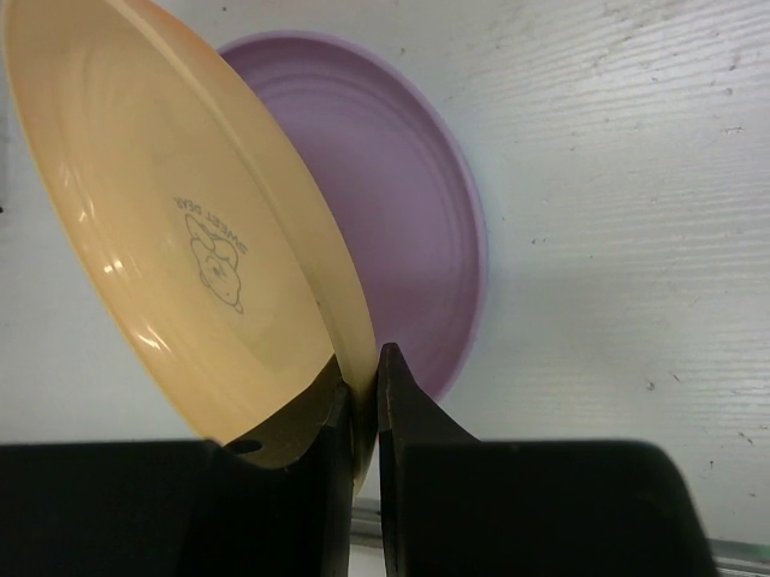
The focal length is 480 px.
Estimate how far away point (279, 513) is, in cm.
4.8
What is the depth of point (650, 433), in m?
0.212
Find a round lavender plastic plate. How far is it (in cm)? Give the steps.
Pixel: (383, 159)
Endpoints: (303, 33), (471, 342)
Span in pixels = √((471 - 303)² + (342 - 33)²) = 352 px
Physical span ≈ 15.3 cm
Depth = focal length · physical span / span in pixels = 480 · 15.3 / 352 = 20.9 cm
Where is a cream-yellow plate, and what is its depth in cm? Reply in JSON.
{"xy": [196, 216], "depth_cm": 17.0}
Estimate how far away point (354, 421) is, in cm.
10.2
